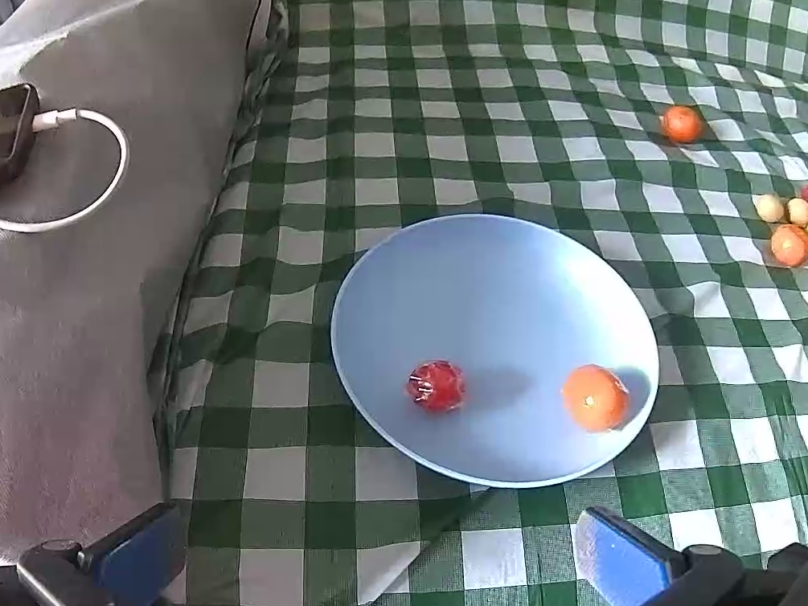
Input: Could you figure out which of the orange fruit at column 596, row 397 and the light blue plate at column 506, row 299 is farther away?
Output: The light blue plate.
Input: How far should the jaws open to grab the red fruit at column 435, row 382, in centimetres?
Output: 3.0cm.
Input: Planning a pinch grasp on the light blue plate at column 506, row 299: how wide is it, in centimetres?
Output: 19.2cm.
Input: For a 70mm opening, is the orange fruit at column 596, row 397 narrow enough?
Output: Yes.
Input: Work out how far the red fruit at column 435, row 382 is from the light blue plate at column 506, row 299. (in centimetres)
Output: 9.3cm.
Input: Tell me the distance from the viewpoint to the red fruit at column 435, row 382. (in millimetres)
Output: 314mm.
